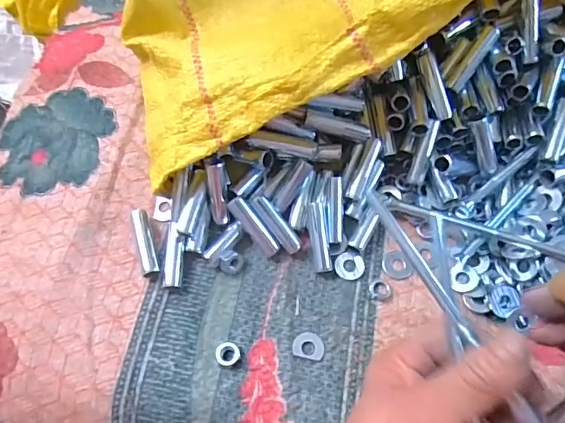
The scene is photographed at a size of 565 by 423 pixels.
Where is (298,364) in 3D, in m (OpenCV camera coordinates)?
(0.009, 0.089, 0.272)

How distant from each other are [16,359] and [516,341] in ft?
0.86

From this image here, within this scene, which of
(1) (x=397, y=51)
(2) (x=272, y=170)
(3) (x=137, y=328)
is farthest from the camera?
(2) (x=272, y=170)

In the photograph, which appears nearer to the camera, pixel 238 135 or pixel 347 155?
pixel 238 135

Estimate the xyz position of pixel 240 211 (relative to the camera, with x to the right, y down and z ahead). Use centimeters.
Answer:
(-2.6, 0.0, 28.9)

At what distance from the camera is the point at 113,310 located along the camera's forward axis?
0.28m

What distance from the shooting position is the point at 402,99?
28.6 centimetres

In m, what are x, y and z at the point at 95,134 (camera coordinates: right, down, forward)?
(-0.131, -0.054, 0.330)

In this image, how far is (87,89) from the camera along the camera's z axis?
350 millimetres

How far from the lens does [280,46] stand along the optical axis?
0.26 m

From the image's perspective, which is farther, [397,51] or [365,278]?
[365,278]

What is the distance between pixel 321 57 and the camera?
0.812 ft

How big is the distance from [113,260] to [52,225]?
47 millimetres

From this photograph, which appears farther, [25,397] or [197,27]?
[197,27]

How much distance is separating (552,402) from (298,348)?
0.14 meters

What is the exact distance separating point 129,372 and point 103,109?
0.607 ft

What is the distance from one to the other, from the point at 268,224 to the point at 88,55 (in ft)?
0.68

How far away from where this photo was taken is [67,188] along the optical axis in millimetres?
312

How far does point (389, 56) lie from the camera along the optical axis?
24.8 centimetres

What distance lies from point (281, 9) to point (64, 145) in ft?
0.57

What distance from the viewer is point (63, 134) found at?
1.094 feet

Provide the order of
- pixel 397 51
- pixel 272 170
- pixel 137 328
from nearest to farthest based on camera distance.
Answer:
1. pixel 397 51
2. pixel 137 328
3. pixel 272 170

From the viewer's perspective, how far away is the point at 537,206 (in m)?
0.30
